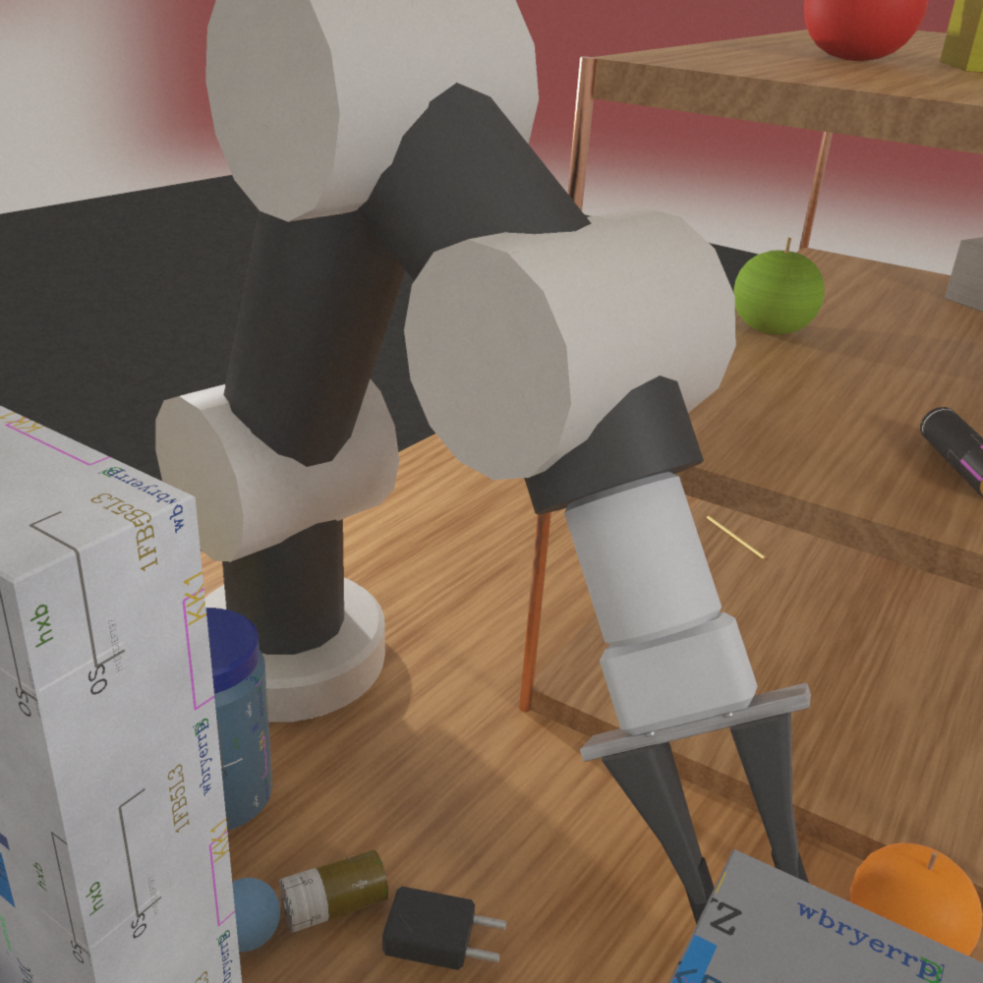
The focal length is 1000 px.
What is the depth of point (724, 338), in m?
0.440
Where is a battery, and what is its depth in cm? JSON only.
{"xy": [955, 443], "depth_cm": 52.9}
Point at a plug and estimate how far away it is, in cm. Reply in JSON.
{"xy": [434, 929], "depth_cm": 48.9}
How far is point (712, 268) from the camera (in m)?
0.435
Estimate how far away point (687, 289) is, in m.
0.422
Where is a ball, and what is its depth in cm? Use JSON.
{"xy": [255, 912], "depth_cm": 47.7}
